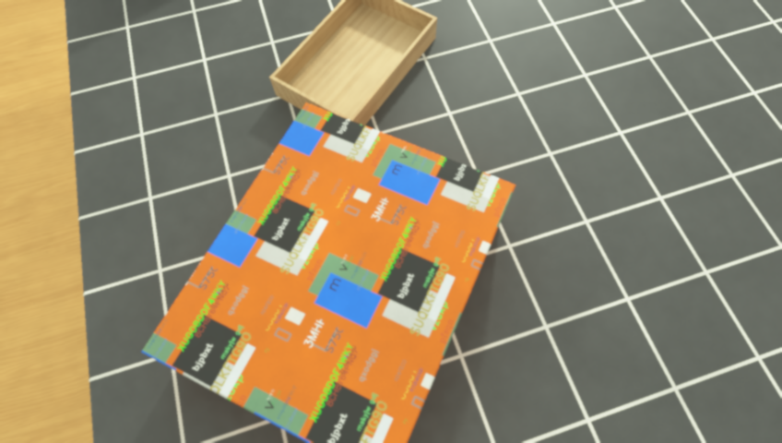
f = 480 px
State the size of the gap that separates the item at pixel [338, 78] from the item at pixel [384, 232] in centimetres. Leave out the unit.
1.5

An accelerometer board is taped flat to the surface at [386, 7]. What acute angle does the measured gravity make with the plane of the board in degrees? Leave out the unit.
0

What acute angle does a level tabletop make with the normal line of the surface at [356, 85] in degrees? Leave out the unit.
90

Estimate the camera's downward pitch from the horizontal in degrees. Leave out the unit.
66

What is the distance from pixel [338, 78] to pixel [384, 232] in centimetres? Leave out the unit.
16.7

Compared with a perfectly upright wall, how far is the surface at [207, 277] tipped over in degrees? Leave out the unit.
90

